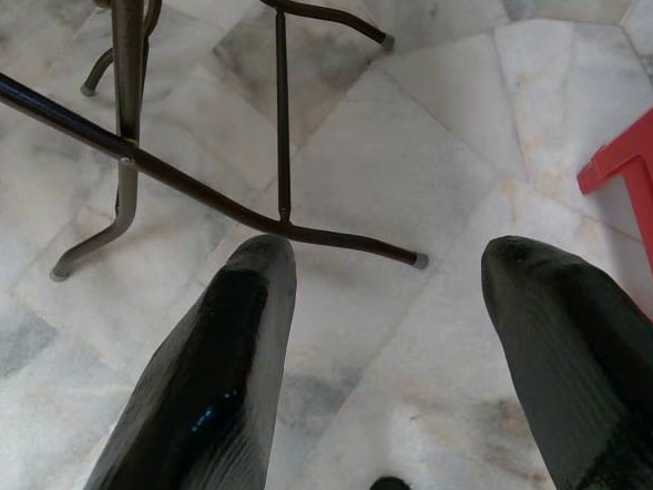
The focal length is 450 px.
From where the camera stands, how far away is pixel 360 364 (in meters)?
0.69

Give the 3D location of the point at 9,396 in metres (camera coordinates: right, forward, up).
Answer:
(-0.530, 0.734, -0.253)

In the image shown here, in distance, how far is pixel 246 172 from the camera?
844 mm

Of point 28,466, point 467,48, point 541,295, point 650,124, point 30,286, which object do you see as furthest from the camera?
point 467,48

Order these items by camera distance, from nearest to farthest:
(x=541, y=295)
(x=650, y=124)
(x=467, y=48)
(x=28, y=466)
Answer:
(x=541, y=295) → (x=650, y=124) → (x=28, y=466) → (x=467, y=48)

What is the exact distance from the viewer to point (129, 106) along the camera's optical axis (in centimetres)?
42.4

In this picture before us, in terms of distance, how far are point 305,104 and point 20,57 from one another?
2.313 ft

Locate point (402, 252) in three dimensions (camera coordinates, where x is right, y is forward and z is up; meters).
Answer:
(0.120, 0.698, -0.011)

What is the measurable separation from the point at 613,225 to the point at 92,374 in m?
0.90

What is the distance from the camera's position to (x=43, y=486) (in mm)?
673

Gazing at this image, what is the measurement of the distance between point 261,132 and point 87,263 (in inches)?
16.08

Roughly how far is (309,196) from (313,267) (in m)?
0.14

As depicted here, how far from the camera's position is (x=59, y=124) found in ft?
1.35

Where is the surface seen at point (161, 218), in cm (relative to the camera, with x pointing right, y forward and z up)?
(-30.9, 82.9, 4.9)

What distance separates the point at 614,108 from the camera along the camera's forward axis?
0.82 metres

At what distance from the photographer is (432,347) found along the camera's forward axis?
2.251 ft

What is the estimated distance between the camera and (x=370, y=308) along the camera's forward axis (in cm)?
71.9

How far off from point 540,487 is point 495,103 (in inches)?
25.42

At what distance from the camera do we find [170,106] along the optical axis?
922mm

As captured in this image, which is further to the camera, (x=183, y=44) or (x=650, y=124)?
(x=183, y=44)

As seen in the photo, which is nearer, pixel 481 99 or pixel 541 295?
pixel 541 295

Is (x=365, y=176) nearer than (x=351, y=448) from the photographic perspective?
No

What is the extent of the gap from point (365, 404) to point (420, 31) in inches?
29.29
